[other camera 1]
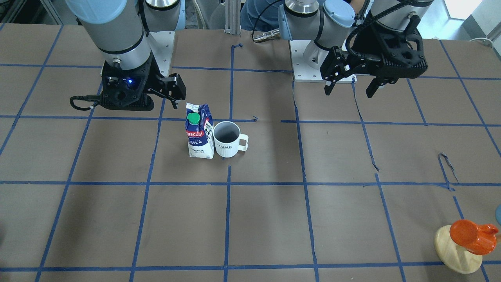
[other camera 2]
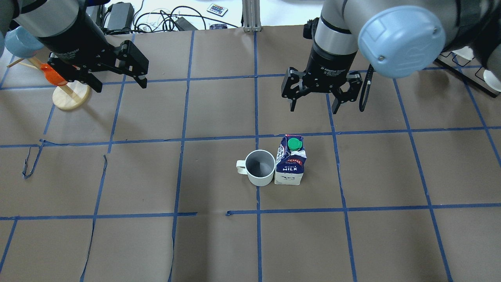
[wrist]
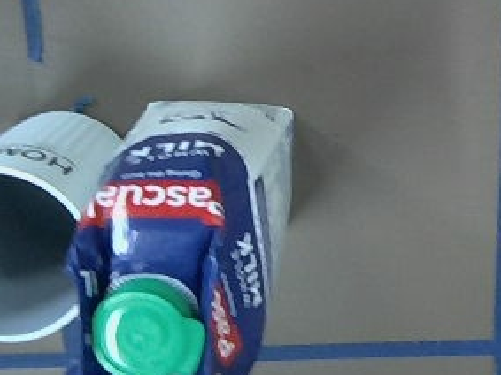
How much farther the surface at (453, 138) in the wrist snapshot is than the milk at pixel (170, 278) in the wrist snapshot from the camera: 16 centimeters.
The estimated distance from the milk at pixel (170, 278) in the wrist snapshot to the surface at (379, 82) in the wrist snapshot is 20 centimeters.
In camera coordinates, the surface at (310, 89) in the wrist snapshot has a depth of 42 centimeters.
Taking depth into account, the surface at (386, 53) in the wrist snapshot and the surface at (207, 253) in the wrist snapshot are 19 centimeters apart.
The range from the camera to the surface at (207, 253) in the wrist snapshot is 27 centimeters.
